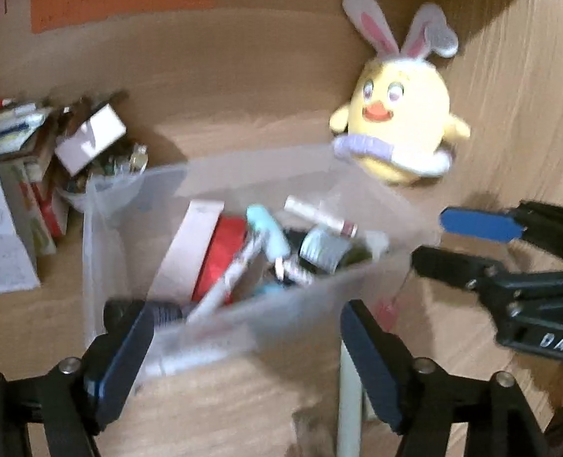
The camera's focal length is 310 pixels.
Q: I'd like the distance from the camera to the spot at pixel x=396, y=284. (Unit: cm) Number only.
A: 25.4
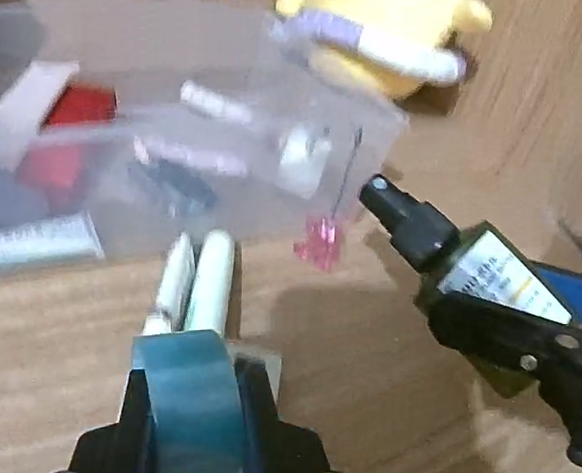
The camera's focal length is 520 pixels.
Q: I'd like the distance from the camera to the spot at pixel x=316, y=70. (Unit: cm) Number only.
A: 32.2
